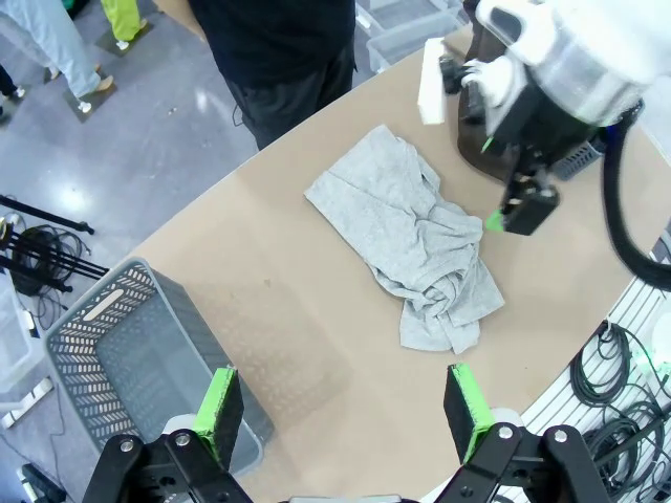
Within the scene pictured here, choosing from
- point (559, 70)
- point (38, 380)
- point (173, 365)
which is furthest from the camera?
point (38, 380)

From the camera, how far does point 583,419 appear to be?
62.0 centimetres

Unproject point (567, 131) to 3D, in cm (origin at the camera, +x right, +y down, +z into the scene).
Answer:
(16.8, -8.8, 22.7)

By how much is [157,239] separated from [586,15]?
62.7 centimetres

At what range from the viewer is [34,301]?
145.9 centimetres

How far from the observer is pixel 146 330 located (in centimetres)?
54.3

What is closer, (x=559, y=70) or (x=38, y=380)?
(x=559, y=70)

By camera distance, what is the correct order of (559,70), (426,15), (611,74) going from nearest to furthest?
1. (611,74)
2. (559,70)
3. (426,15)

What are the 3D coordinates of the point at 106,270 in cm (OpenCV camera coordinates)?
(-95.2, 7.3, 138.3)

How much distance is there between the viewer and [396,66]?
2.132 feet

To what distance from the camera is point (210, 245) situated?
1.896 ft

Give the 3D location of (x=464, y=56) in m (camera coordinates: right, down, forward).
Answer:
(0.258, -0.391, 0.652)

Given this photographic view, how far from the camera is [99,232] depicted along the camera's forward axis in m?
1.53

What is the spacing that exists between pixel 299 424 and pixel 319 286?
208mm

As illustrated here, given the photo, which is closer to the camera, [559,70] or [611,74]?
[611,74]

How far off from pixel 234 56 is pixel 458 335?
0.65 metres

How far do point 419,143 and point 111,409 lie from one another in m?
0.66

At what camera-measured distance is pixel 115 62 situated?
1.78 meters

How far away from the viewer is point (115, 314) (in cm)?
52.2

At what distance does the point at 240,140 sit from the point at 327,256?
4.001ft

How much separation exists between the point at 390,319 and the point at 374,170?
0.23 metres

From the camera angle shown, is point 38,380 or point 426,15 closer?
point 38,380

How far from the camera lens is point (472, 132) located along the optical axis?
53.8 centimetres
